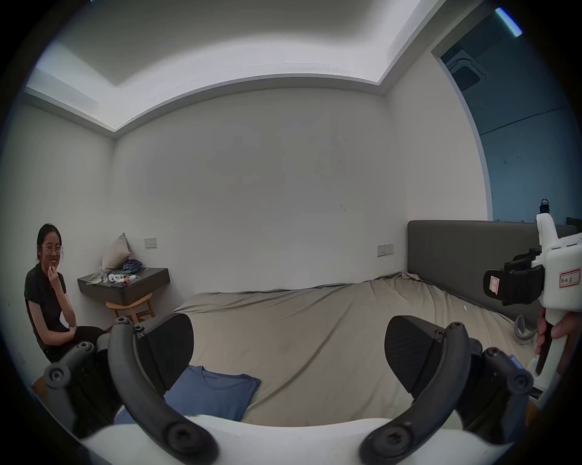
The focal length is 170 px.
Prompt: The surface at (x=263, y=120) is how far from the camera? I need it in m. No need to be exact. Format: JSON
Response: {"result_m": 1.3}

Prompt: For this image, is the surface at (x=266, y=117) less than 2.6 m away from the camera? Format: JSON
Response: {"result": true}

Prompt: What's the range from the camera to the surface at (x=314, y=210)? I need it in m. No need to be exact. Format: JSON
Response: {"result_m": 1.4}

Prompt: depth of the surface at (x=212, y=203)
I need it in m. No need to be exact. Format: JSON
Response: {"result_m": 1.3}

Prompt: what depth is the surface at (x=201, y=199) at
I need it in m. No need to be exact. Format: JSON
Response: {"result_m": 1.3}

Prompt: How long would a straight line from the surface at (x=212, y=203) to the surface at (x=201, y=199) be? I need it in m. No need to be exact. Format: JSON
Response: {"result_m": 0.1}

Prompt: The surface at (x=269, y=87) — depth? I need it in m. No need to be exact. Format: JSON
Response: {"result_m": 1.2}

